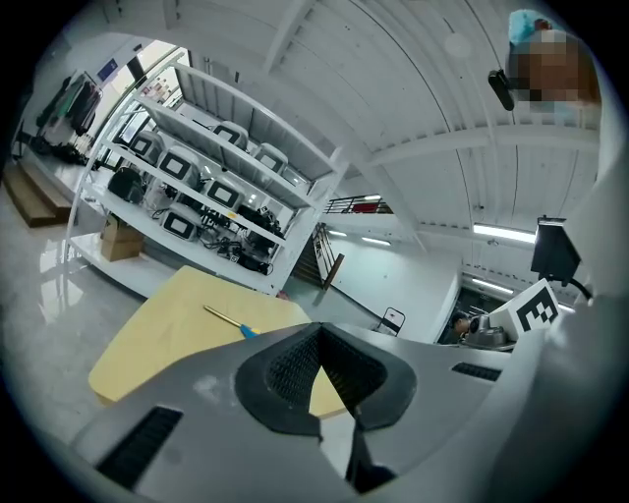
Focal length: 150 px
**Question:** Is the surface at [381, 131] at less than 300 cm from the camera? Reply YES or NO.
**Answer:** YES

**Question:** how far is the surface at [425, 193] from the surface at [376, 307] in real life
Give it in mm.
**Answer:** I'd say 3445 mm.

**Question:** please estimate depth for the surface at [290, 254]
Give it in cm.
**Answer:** Its depth is about 124.5 cm.

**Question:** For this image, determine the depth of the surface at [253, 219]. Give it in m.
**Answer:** Maybe 1.242 m.

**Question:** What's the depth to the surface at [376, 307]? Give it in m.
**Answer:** 4.262 m, roughly.

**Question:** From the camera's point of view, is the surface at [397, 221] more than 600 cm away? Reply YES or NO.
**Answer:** NO

